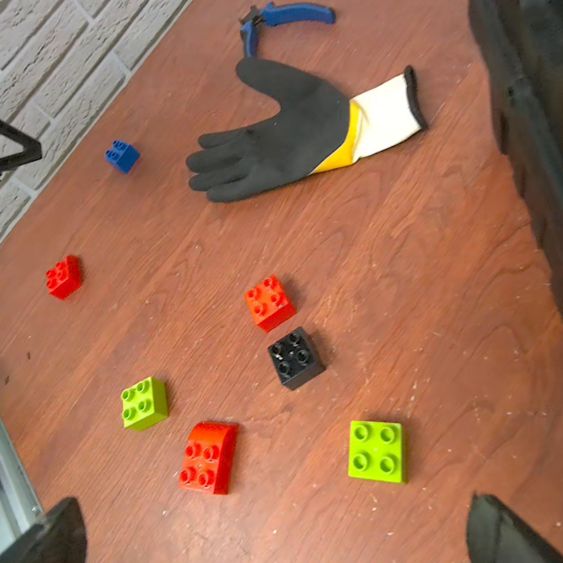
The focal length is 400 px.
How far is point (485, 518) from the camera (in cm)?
8.8
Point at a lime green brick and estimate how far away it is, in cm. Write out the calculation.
Location: (375, 439)
Edges: (349, 450), (402, 452)
Size in the image = √((402 − 349)² + (452 − 450)²) = 53 px
Real size ≈ 3.1 cm
Depth = focal length × real size ÷ size in the image = 400 × 3.1 ÷ 53 = 23.4 cm
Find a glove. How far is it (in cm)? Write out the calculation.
Location: (324, 130)
Edges: (281, 63), (315, 172)
Size in the image = √((315 − 281)² + (172 − 63)²) = 114 px
Real size ≈ 11.5 cm
Depth = focal length × real size ÷ size in the image = 400 × 11.5 ÷ 114 = 40.4 cm
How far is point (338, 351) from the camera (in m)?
0.298
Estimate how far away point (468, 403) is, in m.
0.248
